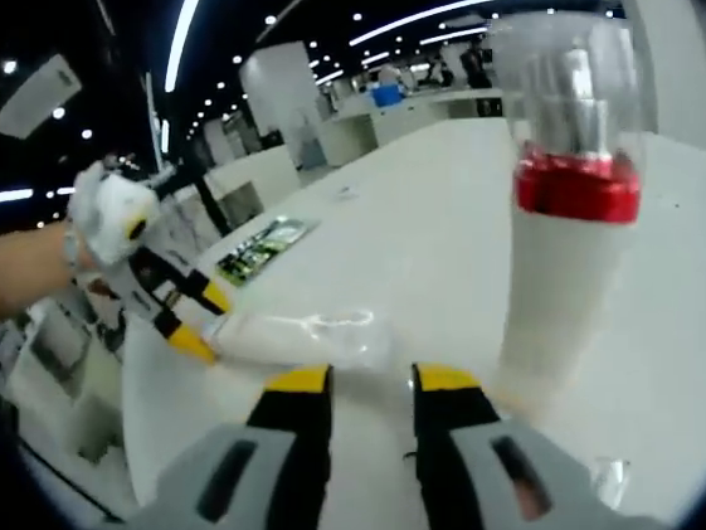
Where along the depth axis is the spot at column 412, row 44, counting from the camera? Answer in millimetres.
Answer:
3377
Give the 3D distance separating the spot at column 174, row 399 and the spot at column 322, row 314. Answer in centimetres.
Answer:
18.0
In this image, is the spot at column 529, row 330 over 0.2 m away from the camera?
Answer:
No
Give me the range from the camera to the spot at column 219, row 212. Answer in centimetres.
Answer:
74.2
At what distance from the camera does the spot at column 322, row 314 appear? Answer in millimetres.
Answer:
236
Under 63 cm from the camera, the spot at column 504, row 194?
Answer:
Yes
